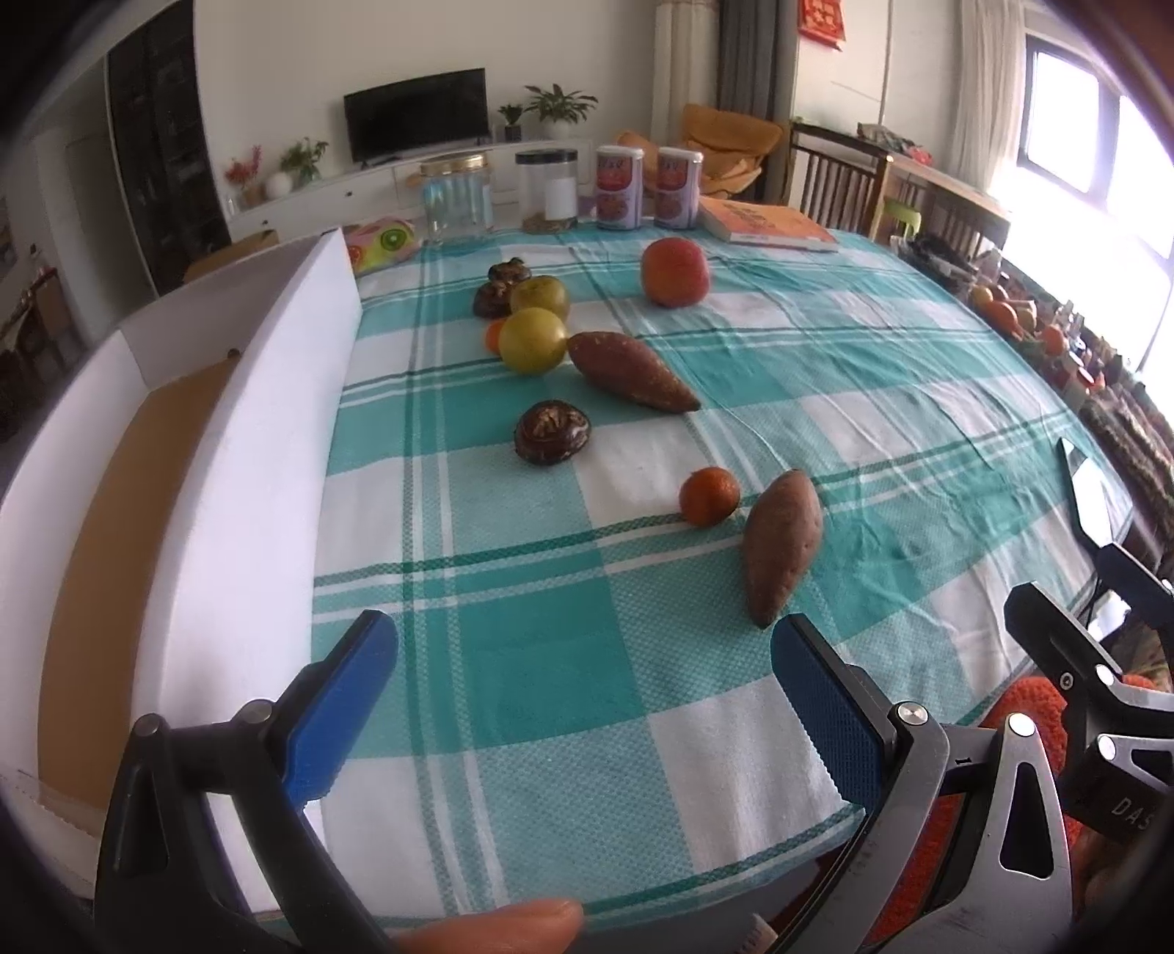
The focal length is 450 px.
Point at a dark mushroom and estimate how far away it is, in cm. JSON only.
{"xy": [552, 432], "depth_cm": 25.8}
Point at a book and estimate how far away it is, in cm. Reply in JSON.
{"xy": [739, 223], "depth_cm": 54.1}
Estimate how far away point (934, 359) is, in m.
0.37
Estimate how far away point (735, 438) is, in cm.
28.1
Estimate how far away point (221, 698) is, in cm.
10.5
